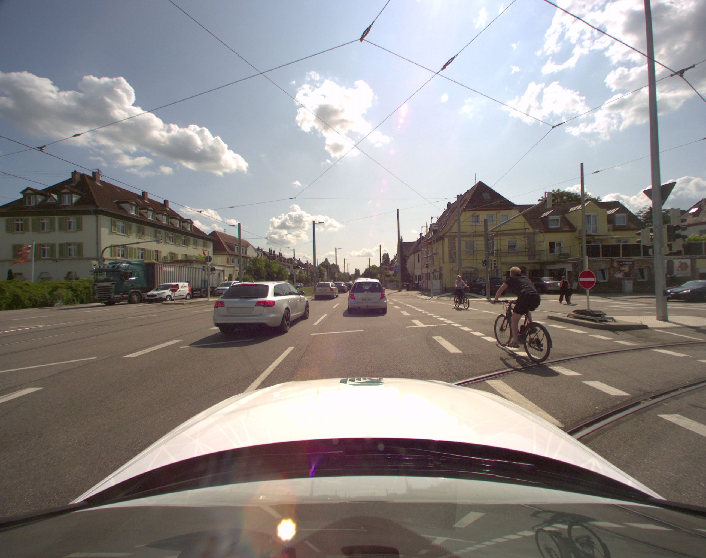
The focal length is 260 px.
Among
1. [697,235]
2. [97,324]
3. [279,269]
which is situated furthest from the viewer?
[279,269]

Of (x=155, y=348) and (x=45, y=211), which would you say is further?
(x=45, y=211)

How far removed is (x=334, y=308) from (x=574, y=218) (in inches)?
1179

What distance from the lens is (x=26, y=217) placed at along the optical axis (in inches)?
1189

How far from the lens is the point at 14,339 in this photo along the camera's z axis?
25.2 ft

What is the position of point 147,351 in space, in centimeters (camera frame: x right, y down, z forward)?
(-450, 155, 564)

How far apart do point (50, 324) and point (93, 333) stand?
4685 millimetres

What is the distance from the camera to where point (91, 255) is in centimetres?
3003

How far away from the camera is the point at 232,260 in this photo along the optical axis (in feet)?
198

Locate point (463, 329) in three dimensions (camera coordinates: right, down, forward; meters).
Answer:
(3.07, 1.48, 7.65)

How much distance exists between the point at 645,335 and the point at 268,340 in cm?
938

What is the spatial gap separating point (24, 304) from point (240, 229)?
18.2 m

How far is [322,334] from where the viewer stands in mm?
7107

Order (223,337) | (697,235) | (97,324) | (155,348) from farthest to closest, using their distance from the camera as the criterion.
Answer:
(697,235)
(97,324)
(223,337)
(155,348)

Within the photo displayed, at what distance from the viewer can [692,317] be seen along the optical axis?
908 centimetres

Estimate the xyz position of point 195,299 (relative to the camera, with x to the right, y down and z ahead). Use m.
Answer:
(-13.55, 1.84, 22.11)

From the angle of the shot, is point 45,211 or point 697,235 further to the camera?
point 697,235

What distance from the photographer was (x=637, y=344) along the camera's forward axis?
580 cm

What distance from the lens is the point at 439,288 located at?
28.2 metres

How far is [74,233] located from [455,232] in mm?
42837

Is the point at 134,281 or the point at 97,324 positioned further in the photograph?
the point at 134,281

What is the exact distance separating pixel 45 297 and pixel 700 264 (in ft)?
184

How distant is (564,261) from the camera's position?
2505cm
